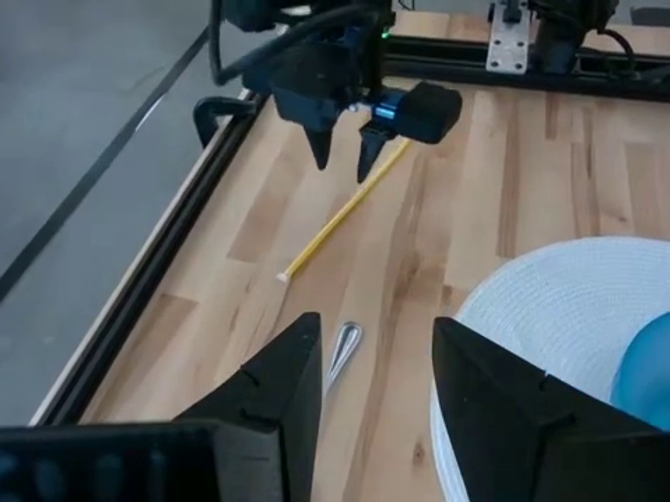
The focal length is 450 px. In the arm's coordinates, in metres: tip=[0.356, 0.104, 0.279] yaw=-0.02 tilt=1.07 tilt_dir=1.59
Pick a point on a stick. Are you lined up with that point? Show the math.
Stick: pixel (337, 223)
Going straight down, the gripper lands: below the image
Offset right in the image ≈ -0.033 m
Offset up in the image ≈ 0.286 m
Image right, in the arm's axes = (cos(yaw), sin(yaw)) = (cos(-0.02), sin(-0.02)) = (1.000, -0.020)
Image up, in the arm's axes = (-sin(yaw), cos(yaw)) = (0.020, 1.000)
Move = offset right × image right + offset up × image up = -0.033 × (1.000, -0.020) + 0.286 × (0.020, 1.000) = (-0.027, 0.287) m
New position = tip + move = (0.356, 0.104) + (-0.027, 0.287) = (0.329, 0.391) m
Distance to move = √((-0.027)² + 0.287²) = 0.288 m
Lined up (within 0.02 m)? 0.288 ≥ 0.02, so no
